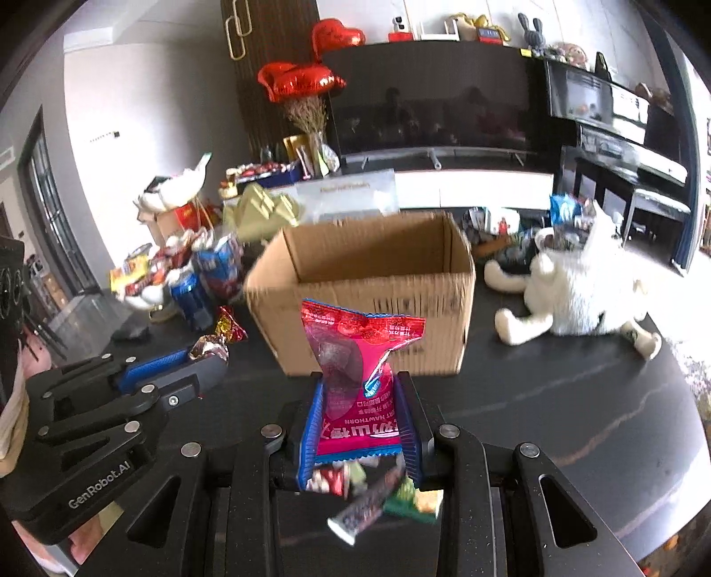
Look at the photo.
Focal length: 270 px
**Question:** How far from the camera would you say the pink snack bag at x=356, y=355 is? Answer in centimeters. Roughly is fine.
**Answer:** Its depth is about 12 centimeters.

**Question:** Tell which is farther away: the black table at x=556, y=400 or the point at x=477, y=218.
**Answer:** The point at x=477, y=218 is further away.

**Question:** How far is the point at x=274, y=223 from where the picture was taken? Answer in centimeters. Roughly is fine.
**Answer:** Estimated at 53 centimeters.

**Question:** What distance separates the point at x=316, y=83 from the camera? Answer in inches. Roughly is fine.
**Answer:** About 40 inches from the camera.

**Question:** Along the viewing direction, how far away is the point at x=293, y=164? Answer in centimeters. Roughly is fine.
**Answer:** Around 138 centimeters.

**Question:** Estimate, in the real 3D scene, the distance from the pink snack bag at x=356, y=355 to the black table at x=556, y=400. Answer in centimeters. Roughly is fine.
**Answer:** Roughly 30 centimeters.

